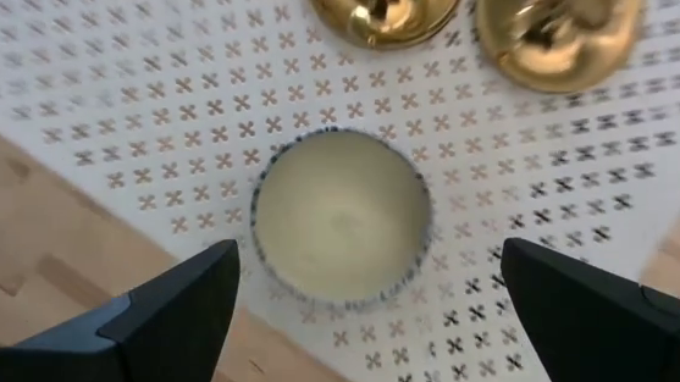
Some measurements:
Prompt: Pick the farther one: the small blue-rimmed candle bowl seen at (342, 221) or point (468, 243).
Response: Point (468, 243), by depth.

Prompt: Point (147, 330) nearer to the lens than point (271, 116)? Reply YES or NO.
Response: YES

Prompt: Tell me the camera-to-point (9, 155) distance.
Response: About 30.2 cm from the camera.

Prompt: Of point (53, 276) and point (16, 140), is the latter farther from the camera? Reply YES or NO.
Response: NO

